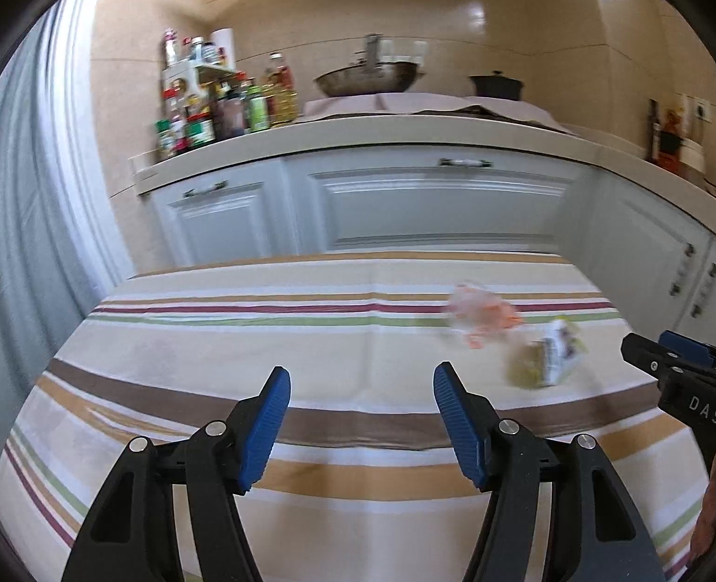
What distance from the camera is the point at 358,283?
12.50 inches

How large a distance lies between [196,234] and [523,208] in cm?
82.4

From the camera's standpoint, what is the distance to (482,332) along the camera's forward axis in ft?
0.751

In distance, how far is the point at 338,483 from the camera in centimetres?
14.0

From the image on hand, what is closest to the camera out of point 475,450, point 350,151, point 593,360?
point 475,450

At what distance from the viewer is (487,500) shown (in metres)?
0.119

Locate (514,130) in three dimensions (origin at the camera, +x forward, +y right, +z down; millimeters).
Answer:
(479, 338, -351)

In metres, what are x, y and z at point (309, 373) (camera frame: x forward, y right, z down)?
(0.216, -0.038, 0.065)

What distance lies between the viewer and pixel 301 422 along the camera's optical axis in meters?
0.178

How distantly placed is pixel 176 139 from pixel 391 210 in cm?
57.8

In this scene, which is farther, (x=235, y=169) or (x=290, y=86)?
(x=290, y=86)

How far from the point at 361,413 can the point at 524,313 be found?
0.189 metres

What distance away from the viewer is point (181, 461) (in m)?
0.061

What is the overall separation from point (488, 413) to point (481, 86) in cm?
95.3

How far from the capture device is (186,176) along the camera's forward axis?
21.53 inches

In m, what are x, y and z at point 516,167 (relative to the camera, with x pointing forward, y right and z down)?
(0.539, 0.365, -0.289)

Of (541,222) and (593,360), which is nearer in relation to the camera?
(593,360)

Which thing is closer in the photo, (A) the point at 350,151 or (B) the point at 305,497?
(B) the point at 305,497

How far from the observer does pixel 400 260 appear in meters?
0.355

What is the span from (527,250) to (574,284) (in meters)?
0.439

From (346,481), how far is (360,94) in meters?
0.817

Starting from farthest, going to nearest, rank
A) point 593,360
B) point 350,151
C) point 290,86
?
1. point 290,86
2. point 350,151
3. point 593,360

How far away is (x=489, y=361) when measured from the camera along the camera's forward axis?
0.682 feet
